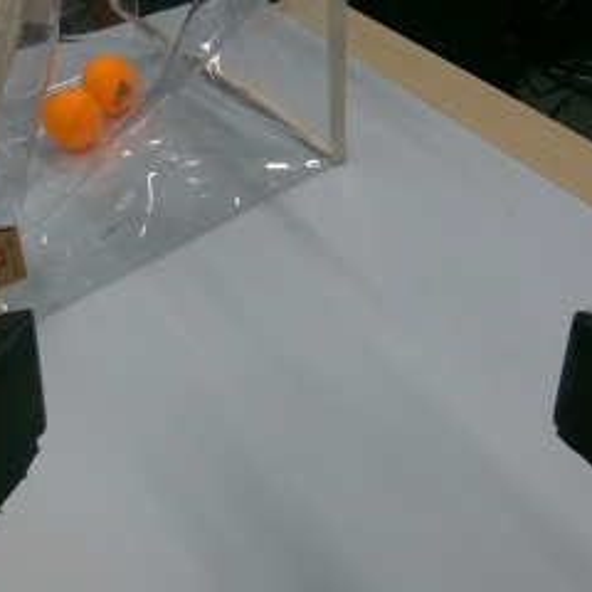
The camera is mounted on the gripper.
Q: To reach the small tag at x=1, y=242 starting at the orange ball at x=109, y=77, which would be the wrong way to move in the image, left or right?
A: right
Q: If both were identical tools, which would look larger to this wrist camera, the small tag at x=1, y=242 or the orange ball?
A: the small tag
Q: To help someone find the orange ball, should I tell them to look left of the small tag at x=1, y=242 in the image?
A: no
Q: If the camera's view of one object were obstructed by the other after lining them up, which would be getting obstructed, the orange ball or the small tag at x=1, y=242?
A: the orange ball
